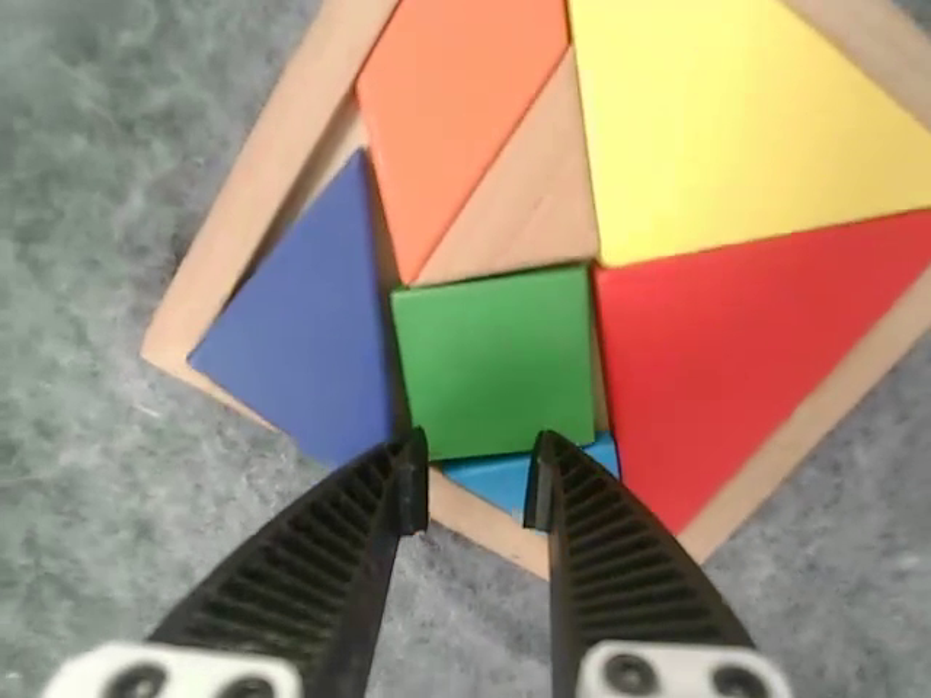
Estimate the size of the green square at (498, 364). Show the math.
Physical size ≈ 3.6 cm
Edge pixels: (405, 376), (591, 353)
Apparent size = sqrt((591 - 405)^2 + (376 - 353)^2) = 187 px
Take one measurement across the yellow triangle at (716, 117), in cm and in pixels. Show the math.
Physical size ≈ 5.0 cm
Edge pixels: (587, 134), (887, 96)
Apparent size = sqrt((887 - 587)^2 + (134 - 96)^2) = 302 px
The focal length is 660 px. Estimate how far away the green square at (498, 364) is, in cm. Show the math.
Distance = focal length * physical size / apparent size = 660 * 3.6 / 187 = 12.7 cm
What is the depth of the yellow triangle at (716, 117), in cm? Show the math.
Distance = focal length * physical size / apparent size = 660 * 5.0 / 302 = 10.9 cm
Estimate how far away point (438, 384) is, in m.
0.127
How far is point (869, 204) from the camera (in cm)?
11.5
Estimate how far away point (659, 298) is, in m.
0.121
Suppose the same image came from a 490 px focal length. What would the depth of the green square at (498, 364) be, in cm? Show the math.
Distance = focal length * physical size / apparent size = 490 * 3.6 / 187 = 9.4 cm
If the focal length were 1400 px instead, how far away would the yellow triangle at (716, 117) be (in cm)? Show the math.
Distance = focal length * physical size / apparent size = 1400 * 5.0 / 302 = 23.2 cm
